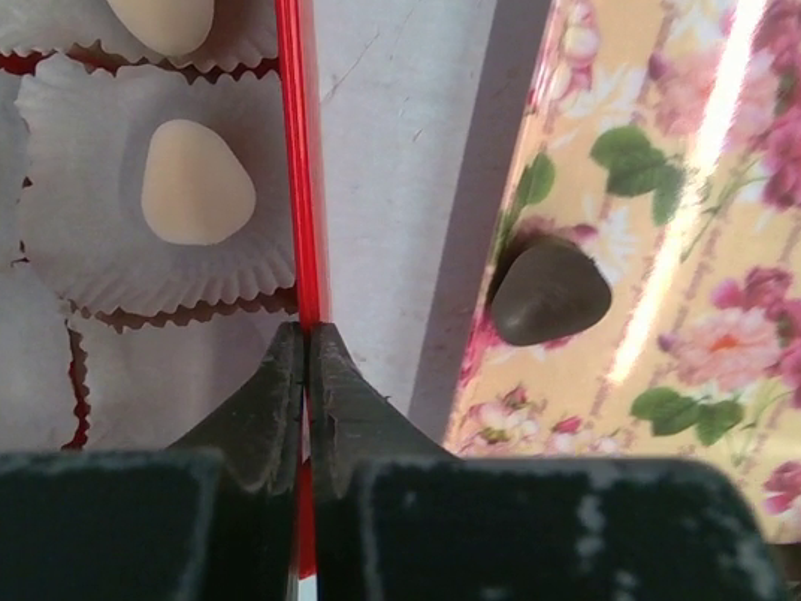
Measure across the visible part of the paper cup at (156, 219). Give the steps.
True span ≈ 6.8 cm
Edges: (156, 68), (156, 314)
Apparent span = 314 - 68 = 246 px
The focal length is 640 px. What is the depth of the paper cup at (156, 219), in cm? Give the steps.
Distance = focal length * true span / apparent span = 640 * 6.8 / 246 = 17.7 cm
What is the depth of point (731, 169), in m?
0.183
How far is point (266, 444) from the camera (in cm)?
7.9
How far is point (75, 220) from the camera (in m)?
0.175
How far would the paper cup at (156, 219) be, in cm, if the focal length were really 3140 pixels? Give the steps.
Distance = focal length * true span / apparent span = 3140 * 6.8 / 246 = 86.8 cm
